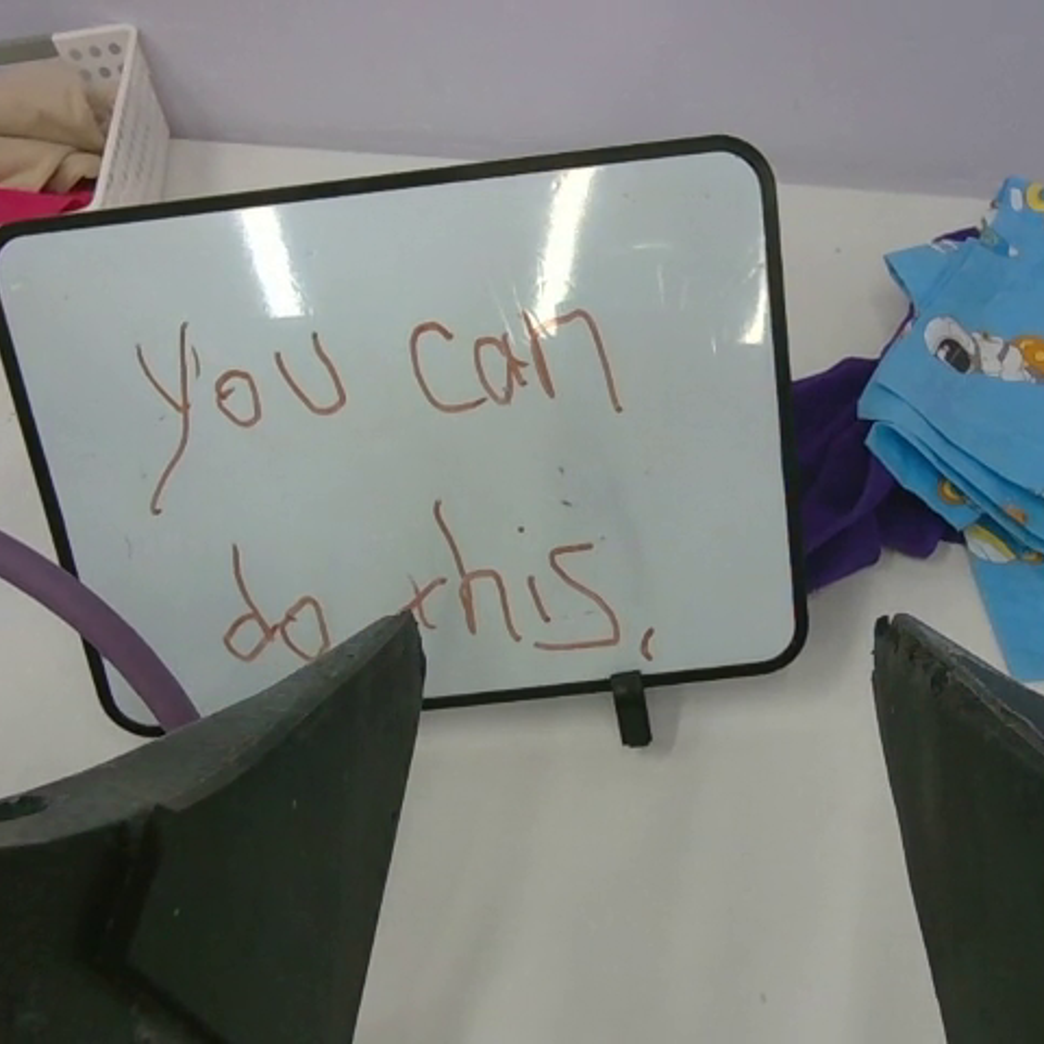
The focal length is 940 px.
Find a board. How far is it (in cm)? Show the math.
Position in the image: (399, 392)
Edges: (38, 479), (786, 400)
Size in the image = √((786 - 38)² + (479 - 400)²) = 752 px
Actual size ≈ 29.6 cm
Depth = focal length × actual size / size in the image = 940 × 29.6 / 752 = 37.0 cm
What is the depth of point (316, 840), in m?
0.102
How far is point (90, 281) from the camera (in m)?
0.349
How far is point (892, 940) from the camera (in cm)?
35.2
